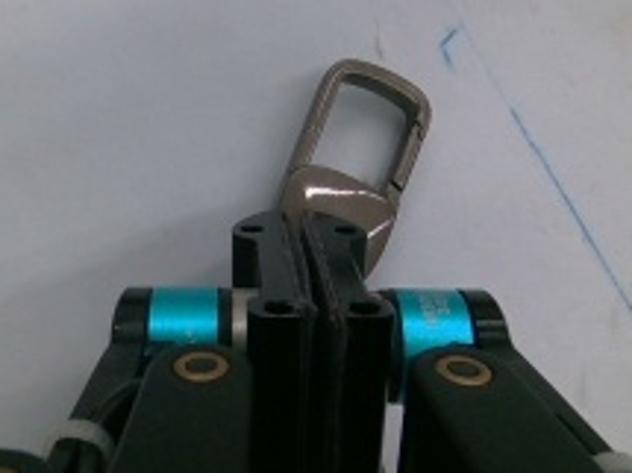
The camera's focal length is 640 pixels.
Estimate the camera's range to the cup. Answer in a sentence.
I'd need a view that shows the cup, and this one doesn't.

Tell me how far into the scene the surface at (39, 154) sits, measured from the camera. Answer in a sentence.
The distance from the camera to the surface at (39, 154) is 4.5 inches.

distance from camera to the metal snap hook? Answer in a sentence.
Measured from the camera, the metal snap hook is 4.9 inches away.

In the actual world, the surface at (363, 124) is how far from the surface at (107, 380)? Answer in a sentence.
In the real scene, the surface at (363, 124) and the surface at (107, 380) are separated by 2.8 inches, point to point.

